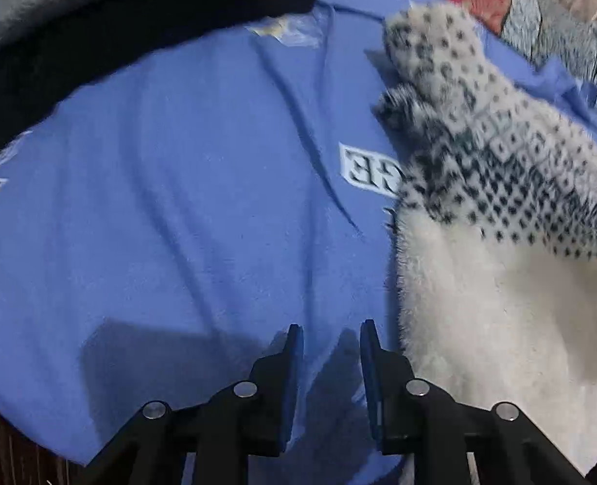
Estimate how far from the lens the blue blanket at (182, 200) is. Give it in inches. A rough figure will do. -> ~7 in
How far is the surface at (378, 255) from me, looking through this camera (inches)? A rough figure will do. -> ~7 in
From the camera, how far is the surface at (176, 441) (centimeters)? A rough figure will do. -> ~6 cm
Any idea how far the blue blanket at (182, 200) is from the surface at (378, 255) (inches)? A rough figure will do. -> ~5 in
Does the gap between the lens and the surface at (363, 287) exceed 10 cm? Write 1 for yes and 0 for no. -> 1
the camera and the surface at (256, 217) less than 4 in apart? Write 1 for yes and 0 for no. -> 0
